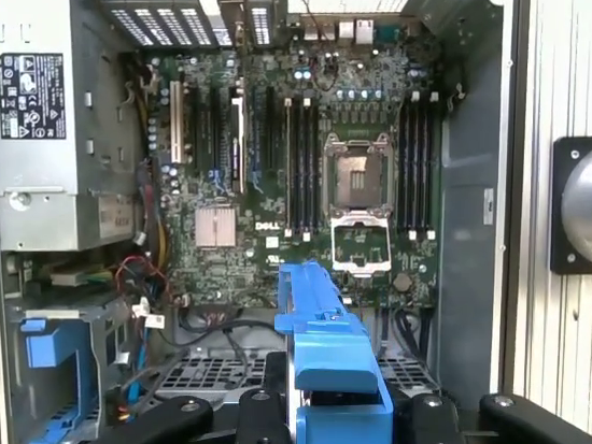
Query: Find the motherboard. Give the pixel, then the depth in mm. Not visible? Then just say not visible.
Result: (353, 140), 476 mm
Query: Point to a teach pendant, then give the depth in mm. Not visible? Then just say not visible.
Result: not visible
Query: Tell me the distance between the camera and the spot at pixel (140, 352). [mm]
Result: roughly 418 mm
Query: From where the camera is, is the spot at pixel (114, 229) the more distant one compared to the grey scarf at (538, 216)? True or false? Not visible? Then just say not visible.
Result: not visible
